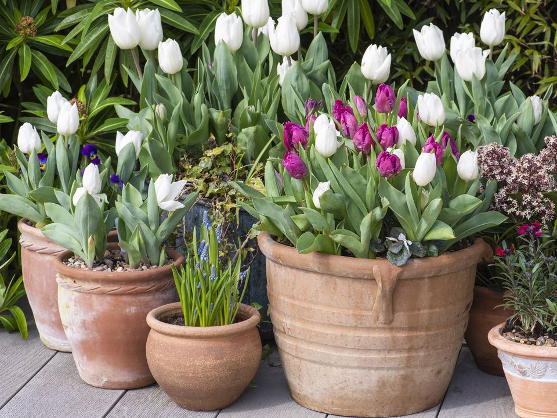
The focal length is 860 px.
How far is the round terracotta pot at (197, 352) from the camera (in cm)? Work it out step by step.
Opposite edges: (145, 356), (261, 356)
Actual span ≈ 29.3 cm
Span in the image = 261 - 145 = 116 px
Depth = focal length * actual span / span in the image = 860 * 29.3 / 116 = 217.2 cm
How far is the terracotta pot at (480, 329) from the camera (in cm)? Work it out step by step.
Opposite edges: (493, 290), (481, 371)
Actual span ≈ 23.5 cm
Span in the image = sqrt((493 - 481)^2 + (371 - 290)^2) = 82 px
Depth = focal length * actual span / span in the image = 860 * 23.5 / 82 = 246.5 cm
